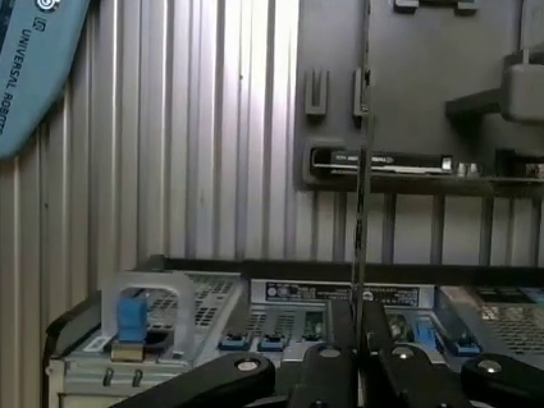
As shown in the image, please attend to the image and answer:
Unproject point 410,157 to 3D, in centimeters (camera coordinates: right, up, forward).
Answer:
(8.9, 3.0, 31.8)

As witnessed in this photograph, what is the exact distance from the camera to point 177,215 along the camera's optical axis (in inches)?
16.42

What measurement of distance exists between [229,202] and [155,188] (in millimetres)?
61

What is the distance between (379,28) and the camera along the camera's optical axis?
377mm

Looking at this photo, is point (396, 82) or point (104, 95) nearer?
point (396, 82)

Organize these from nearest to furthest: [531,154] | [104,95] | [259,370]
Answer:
[259,370]
[531,154]
[104,95]

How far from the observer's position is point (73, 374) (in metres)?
0.256

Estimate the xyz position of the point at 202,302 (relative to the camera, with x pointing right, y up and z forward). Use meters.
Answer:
(-0.045, -0.065, 0.346)

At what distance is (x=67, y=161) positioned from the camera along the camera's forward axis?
1.383ft

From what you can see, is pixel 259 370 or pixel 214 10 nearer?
pixel 259 370

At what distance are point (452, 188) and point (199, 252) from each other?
0.689ft

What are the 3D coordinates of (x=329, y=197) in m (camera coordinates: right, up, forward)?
(0.047, 0.005, 0.405)

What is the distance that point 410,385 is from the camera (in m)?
0.095

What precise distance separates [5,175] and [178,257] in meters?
0.156

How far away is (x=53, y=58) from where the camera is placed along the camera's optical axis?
0.374m

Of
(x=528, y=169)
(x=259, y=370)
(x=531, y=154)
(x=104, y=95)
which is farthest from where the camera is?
(x=104, y=95)

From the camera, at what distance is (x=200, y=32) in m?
0.398

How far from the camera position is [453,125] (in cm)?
38.0

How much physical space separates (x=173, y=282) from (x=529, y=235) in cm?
28.4

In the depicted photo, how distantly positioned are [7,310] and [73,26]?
239 millimetres

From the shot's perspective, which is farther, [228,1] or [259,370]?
[228,1]

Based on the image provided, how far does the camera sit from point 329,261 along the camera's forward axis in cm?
40.4
